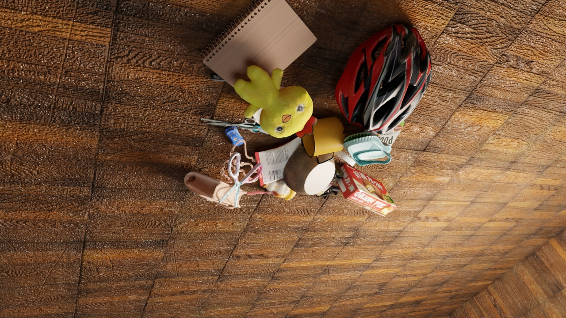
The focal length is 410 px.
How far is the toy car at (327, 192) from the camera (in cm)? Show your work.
Edges: (314, 195), (339, 187)
True size ≈ 8.5 cm
Size in pixels = √((339 − 314)² + (195 − 187)²) = 26 px
Depth = focal length × true size / size in pixels = 410 × 8.5 / 26 = 134.0 cm
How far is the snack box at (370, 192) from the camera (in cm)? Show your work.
Edges: (340, 178), (395, 207)
True size ≈ 21.0 cm
Size in pixels = √((395 − 340)² + (207 − 178)²) = 62 px
Depth = focal length × true size / size in pixels = 410 × 21.0 / 62 = 138.9 cm
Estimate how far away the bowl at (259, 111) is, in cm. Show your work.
Edges: (281, 87), (257, 123)
True size ≈ 10.8 cm
Size in pixels = √((281 − 257)² + (123 − 87)²) = 43 px
Depth = focal length × true size / size in pixels = 410 × 10.8 / 43 = 103.0 cm
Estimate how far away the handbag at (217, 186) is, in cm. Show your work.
Edges: (187, 173), (239, 207)
True size ≈ 17.5 cm
Size in pixels = √((239 − 187)² + (207 − 173)²) = 62 px
Depth = focal length × true size / size in pixels = 410 × 17.5 / 62 = 115.7 cm
